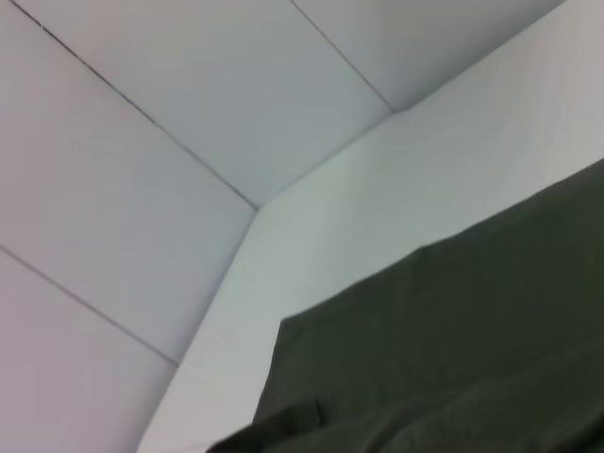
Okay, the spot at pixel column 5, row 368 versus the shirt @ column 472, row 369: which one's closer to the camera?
The shirt @ column 472, row 369 is the nearer one.
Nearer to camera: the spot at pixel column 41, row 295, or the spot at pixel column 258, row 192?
Closer: the spot at pixel column 41, row 295
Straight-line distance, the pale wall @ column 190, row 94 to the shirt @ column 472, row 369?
Looks like 77.6 cm.
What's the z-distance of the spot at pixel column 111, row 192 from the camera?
The depth is 102.9 cm.
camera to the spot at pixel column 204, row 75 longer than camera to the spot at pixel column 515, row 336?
Yes.
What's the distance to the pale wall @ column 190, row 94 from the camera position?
Depth: 105.5 cm.
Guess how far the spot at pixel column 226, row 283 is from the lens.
Maybe 108.6 cm.
